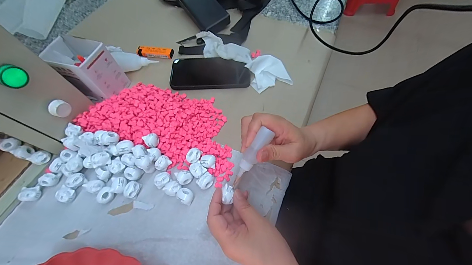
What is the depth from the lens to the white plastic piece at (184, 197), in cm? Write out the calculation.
Edge pixels: (177, 191), (193, 199)
Physical span across the view ≈ 2.7 cm
Span in the image = √((193 − 177)² + (199 − 191)²) = 18 px
Focal length ≈ 200 px
Distance = focal length × physical span ÷ span in the image = 200 × 2.7 ÷ 18 = 30.0 cm
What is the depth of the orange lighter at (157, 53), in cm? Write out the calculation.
Edge pixels: (136, 50), (173, 54)
Physical span across the view ≈ 8.5 cm
Span in the image = √((173 − 136)² + (54 − 50)²) = 37 px
Distance = focal length × physical span ÷ span in the image = 200 × 8.5 ÷ 37 = 45.9 cm
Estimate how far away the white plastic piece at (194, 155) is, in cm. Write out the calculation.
Edge pixels: (198, 149), (188, 162)
Physical span across the view ≈ 2.8 cm
Span in the image = √((198 − 188)² + (162 − 149)²) = 16 px
Distance = focal length × physical span ÷ span in the image = 200 × 2.8 ÷ 16 = 35.0 cm
